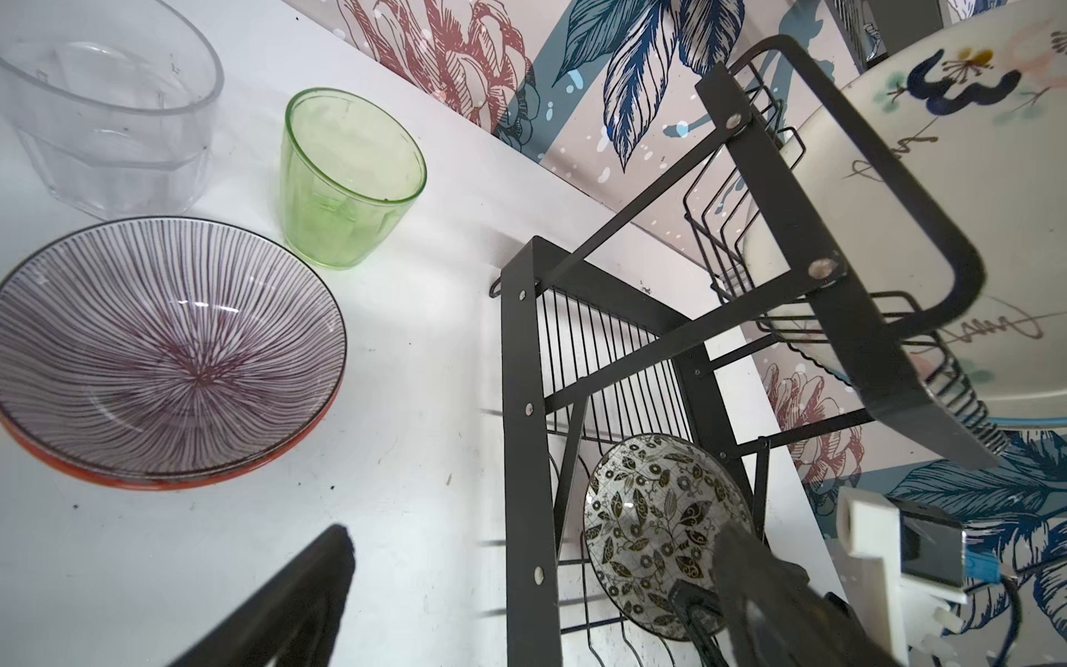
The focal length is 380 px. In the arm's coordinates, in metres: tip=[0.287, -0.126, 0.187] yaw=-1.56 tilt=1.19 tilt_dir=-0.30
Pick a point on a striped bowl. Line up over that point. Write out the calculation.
Striped bowl: at (167, 346)
Where the gripper would land: (333, 584)
Error right in the picture ≈ -0.111 m
Error up in the picture ≈ 0.089 m
Picture right, in the arm's axes = (cos(yaw), sin(yaw)) = (cos(-1.56), sin(-1.56)) = (0.011, -1.000)
Picture up, in the arm's axes = (-sin(yaw), cos(yaw)) = (1.000, 0.011)
Move = error right × picture right + error up × picture up = -0.111 × (0.011, -1.000) + 0.089 × (1.000, 0.011) = (0.088, 0.112) m
New position = tip + move = (0.287, -0.126) + (0.088, 0.112) = (0.375, -0.014) m
Length of the move = √(0.088² + 0.112²) = 0.142 m
Already lined up (within 0.02 m)? 0.142 ≥ 0.02, so no
